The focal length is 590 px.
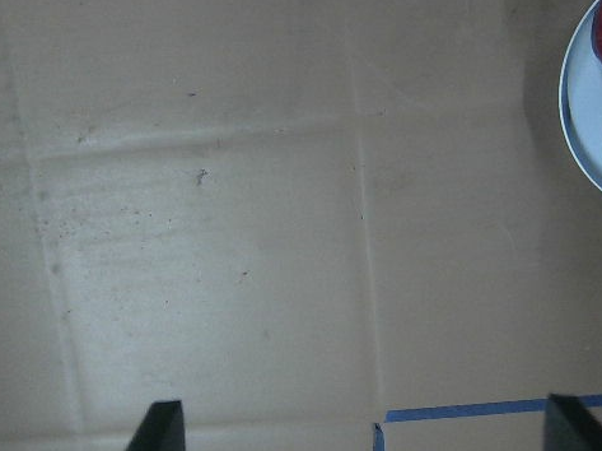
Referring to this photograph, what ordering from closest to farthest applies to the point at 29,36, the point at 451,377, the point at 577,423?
the point at 577,423, the point at 29,36, the point at 451,377

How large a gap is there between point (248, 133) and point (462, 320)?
0.218 m

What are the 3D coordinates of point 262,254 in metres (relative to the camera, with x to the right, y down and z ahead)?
(-0.029, 0.022, 0.455)

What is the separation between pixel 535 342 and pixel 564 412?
1.137 feet

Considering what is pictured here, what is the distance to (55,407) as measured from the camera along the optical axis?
494mm

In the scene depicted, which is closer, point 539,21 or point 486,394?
point 539,21

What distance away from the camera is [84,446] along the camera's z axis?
0.500 meters

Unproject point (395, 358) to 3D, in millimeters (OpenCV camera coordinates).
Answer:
(74, 104, 466)

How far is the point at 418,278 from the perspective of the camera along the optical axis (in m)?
0.451

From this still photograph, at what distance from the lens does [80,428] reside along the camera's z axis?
497 mm

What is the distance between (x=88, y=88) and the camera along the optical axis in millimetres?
437

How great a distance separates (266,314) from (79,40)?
24.8 centimetres

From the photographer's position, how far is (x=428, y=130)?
0.427 meters

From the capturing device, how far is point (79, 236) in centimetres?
46.2

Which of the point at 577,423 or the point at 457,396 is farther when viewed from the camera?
the point at 457,396

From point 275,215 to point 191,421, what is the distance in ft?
0.604

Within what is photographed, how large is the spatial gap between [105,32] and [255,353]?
268 millimetres

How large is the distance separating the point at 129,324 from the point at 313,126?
21.3 centimetres

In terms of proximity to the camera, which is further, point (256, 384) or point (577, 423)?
point (256, 384)

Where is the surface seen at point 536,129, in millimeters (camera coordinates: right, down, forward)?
(172, -70, 421)

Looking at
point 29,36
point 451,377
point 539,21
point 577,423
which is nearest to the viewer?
point 577,423

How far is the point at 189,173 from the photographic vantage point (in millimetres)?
446

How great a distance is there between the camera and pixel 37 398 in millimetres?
493
